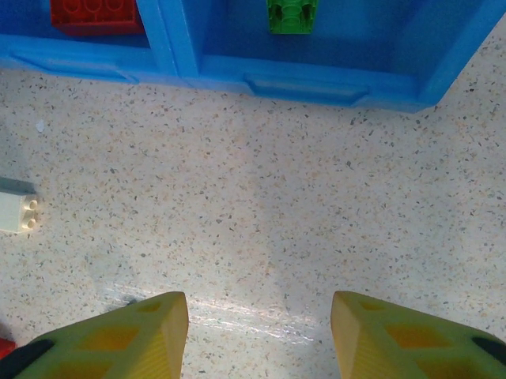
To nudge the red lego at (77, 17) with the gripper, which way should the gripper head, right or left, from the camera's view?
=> left
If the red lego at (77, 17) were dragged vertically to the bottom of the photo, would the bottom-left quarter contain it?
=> yes
